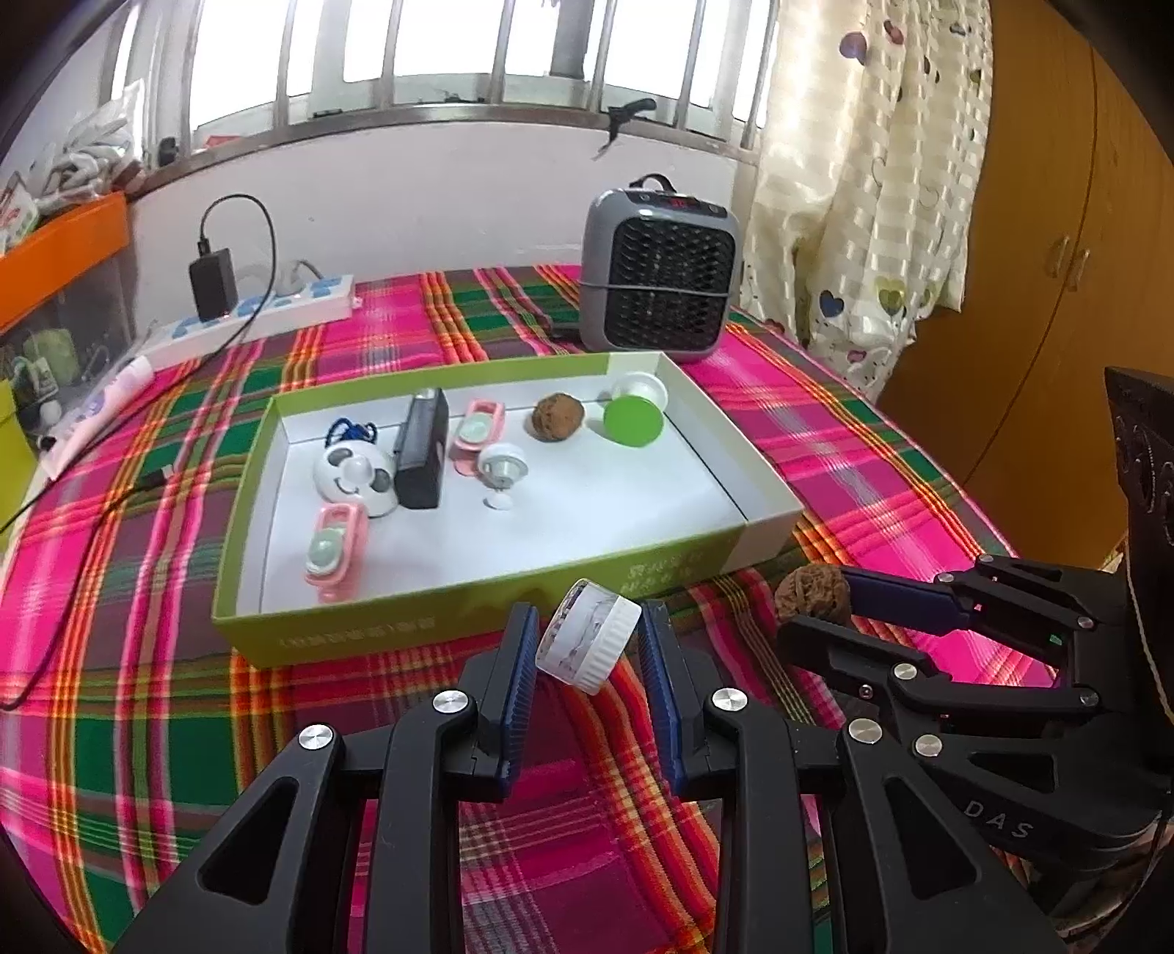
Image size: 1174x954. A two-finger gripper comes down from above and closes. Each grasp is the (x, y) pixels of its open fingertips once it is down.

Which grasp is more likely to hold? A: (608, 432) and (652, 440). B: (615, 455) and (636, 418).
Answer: B

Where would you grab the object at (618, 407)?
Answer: [[588, 420], [674, 452]]

